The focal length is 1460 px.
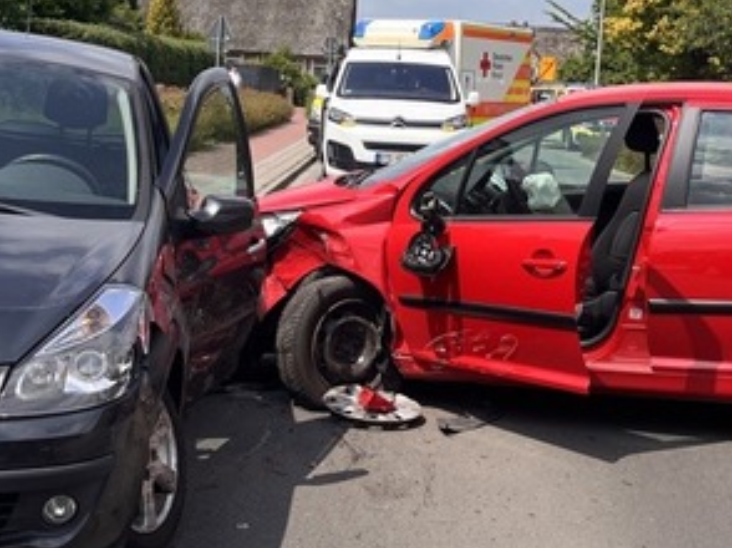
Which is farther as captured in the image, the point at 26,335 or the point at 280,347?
the point at 280,347

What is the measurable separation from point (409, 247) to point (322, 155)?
51.7 ft

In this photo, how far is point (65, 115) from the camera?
5308 mm

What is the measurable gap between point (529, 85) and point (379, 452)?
24.9 metres

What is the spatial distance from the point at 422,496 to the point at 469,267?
4.41ft

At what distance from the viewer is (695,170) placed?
21.9 ft

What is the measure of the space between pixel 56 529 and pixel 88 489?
0.13 metres

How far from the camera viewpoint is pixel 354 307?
6.98 m

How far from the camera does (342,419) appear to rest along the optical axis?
22.4 ft

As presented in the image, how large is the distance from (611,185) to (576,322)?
997mm

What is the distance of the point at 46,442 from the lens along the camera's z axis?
381 centimetres

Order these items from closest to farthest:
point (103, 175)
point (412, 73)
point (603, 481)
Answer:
point (103, 175) → point (603, 481) → point (412, 73)

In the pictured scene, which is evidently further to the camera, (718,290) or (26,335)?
(718,290)

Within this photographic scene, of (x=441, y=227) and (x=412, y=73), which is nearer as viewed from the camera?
(x=441, y=227)

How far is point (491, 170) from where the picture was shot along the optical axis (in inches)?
276

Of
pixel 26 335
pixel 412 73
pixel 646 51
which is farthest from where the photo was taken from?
pixel 646 51

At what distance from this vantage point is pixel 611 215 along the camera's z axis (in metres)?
7.09

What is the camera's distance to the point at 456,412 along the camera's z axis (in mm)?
7171

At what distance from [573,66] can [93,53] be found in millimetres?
67369

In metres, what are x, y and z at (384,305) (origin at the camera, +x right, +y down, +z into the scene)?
(0.09, 0.14, 6.95)

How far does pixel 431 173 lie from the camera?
22.9 ft

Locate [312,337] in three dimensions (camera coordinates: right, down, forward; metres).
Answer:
(-0.25, 0.29, 6.89)

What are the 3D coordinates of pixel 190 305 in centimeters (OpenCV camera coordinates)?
(-64, 11, 534)
